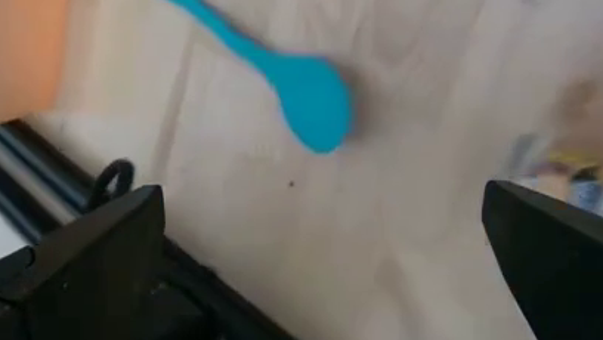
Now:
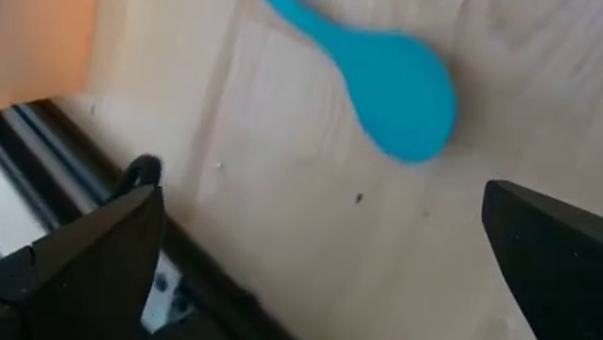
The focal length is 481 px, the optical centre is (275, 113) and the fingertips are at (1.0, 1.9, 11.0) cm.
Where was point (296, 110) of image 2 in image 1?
[241, 118]
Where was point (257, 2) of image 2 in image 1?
[207, 34]
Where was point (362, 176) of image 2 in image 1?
[292, 167]
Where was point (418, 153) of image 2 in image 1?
[329, 145]
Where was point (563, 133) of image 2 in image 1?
[424, 125]
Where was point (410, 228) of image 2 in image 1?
[327, 203]
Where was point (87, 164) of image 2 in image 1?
[61, 175]
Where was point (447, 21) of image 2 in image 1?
[345, 49]
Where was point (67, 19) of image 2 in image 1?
[39, 48]
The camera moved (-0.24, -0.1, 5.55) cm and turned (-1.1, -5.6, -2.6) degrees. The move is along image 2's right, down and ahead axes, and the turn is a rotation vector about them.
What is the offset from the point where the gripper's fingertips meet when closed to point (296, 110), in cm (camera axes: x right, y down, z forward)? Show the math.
In image 1: (241, 118)
Lens distortion: small
Without the rotation = (241, 118) rotated by (1.1, 5.6, 2.6) degrees = (288, 108)
Parallax in x = 288 - 296 = -8 px, too small to triangulate
Estimated depth ~ 20.7 cm
Right of the camera = (x - centre x) * depth / focal length = (296 - 275) * 20.7 / 481 = 0.9 cm
Down from the camera = (y - centre y) * depth / focal length = (110 - 113) * 20.7 / 481 = -0.1 cm
Offset = (right, down, depth) - fingertips = (0.9, -0.1, 20.7) - (1.0, 1.9, 11.0) = (-0.1, -2.0, 9.7) cm
Would the fingertips close on that exact spot? no
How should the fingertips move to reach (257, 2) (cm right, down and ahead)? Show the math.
In image 1: (207, 34)
Lens distortion: small
Without the rotation = (207, 34) rotated by (1.1, 5.6, 2.6) degrees = (258, 23)
Parallax in y = 23 - 2 = 21 px
Pixels from centre = 23 - 113 = -90 px
Depth = (focal length * move down - pixels from centre * move ahead) / parallax = (481 * (-0.1) - (-90) * 5.55) / 21 = (-48.1 - (-499.5)) / 21 = 451.4 / 21 = 21.5 cm
Right of the camera = (x - centre x) * depth / focal length = (257 - 275) * 21.5 / 481 = -0.8 cm
Down from the camera = (y - centre y) * depth / focal length = (2 - 113) * 21.5 / 481 = -5.0 cm
Offset = (right, down, depth) - fingertips = (-0.8, -5.0, 21.5) - (1.0, 1.9, 11.0) = (-1.8, -6.9, 10.5) cm
Would the fingertips close on that exact spot? no
